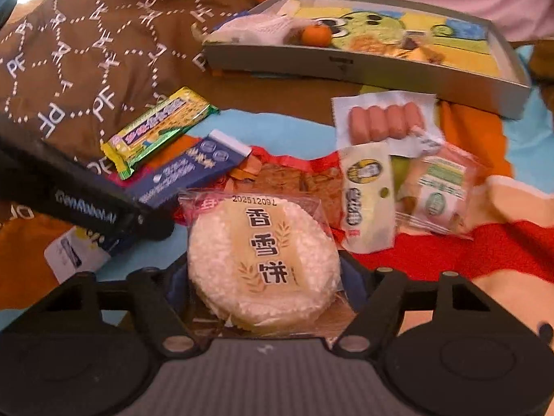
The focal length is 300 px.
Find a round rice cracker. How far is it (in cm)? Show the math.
Pixel: (264, 259)
Opposite edges: (188, 261), (339, 262)
Size in pixels = √((339 − 188)² + (262 − 261)²) = 151 px
Actual size ≈ 6.2 cm
Distance = focal length × actual size ÷ size in pixels = 300 × 6.2 ÷ 151 = 12.3 cm
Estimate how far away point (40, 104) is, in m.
0.260
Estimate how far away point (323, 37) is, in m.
0.313
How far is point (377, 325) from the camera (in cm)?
6.2
